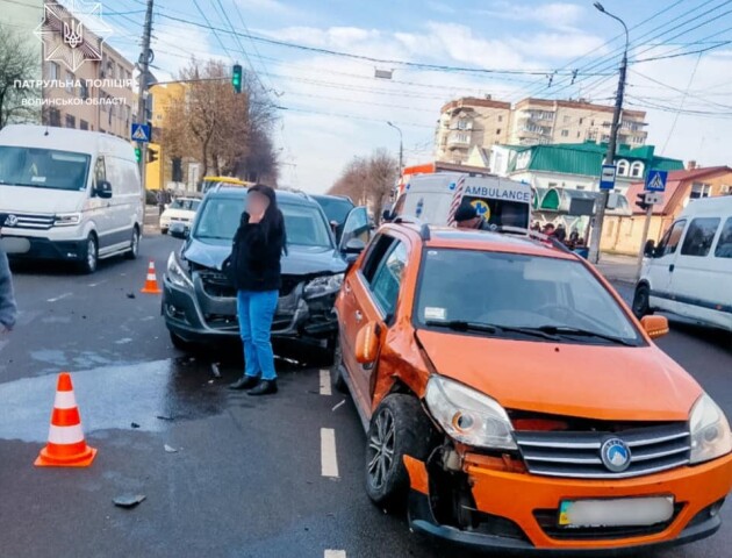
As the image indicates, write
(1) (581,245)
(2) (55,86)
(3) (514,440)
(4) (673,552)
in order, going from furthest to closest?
(2) (55,86) > (1) (581,245) > (4) (673,552) > (3) (514,440)

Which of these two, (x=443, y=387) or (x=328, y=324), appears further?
(x=328, y=324)

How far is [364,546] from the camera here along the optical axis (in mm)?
3139

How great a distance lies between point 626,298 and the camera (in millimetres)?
15398

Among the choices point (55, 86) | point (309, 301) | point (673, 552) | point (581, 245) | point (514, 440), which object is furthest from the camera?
point (55, 86)

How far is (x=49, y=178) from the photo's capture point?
11.0 meters

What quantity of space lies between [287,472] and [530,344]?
5.98ft

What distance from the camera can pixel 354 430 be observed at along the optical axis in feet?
15.5

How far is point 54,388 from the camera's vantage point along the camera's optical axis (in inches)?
203

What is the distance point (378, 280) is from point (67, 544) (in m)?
2.74

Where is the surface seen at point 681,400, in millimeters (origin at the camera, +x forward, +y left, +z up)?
(3035, -1637, -630)

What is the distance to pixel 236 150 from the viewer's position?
44.1 metres

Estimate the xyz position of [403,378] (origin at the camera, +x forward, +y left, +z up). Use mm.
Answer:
(3338, -216, -567)

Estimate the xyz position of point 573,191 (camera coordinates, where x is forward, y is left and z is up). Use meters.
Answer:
(39.56, -14.03, 5.94)

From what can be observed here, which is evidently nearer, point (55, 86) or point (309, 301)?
point (309, 301)

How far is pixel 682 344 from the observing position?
984cm

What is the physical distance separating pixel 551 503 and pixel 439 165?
1683cm

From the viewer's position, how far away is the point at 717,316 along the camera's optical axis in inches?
363

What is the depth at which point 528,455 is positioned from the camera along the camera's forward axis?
271cm

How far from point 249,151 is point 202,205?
41544 mm

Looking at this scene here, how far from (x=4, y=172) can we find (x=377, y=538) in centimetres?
1080

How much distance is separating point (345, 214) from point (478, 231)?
11.2m

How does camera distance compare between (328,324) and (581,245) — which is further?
(581,245)
